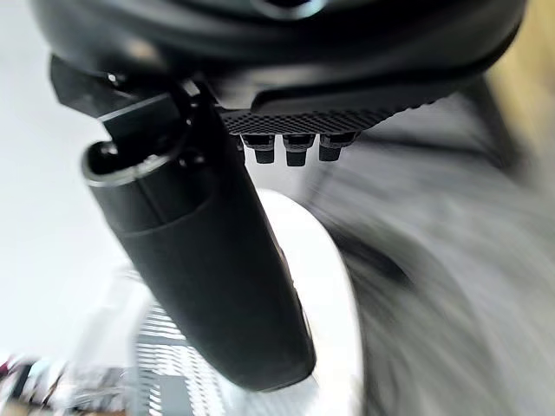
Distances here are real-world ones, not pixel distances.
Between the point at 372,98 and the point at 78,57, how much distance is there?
5.6 centimetres

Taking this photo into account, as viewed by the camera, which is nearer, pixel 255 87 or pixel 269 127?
pixel 255 87

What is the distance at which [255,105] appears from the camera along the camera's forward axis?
0.057 m

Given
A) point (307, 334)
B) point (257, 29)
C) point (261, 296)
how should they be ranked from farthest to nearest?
1. point (307, 334)
2. point (261, 296)
3. point (257, 29)

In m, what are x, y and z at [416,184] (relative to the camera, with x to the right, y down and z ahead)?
(0.439, -0.100, 0.817)

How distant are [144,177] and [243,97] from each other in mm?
26

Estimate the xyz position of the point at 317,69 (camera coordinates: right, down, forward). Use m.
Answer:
(0.007, -0.026, 0.047)

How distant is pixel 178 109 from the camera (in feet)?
0.155

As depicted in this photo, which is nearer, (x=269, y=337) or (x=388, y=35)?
(x=388, y=35)

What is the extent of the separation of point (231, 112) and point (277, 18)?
25 mm

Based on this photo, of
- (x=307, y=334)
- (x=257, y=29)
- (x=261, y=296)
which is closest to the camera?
(x=257, y=29)

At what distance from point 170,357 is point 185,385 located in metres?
0.074

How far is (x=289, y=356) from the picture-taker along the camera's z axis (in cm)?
8.1

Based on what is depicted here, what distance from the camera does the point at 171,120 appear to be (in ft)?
0.156

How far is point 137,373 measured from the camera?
0.531 metres

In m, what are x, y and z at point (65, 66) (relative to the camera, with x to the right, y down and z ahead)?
(-0.039, -0.028, 0.048)

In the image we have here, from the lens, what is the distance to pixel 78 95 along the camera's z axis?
4.9cm

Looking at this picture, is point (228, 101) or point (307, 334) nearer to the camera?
point (228, 101)

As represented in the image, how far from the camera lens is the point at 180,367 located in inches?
23.20

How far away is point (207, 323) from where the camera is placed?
0.209 ft

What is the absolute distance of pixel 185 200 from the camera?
0.157ft
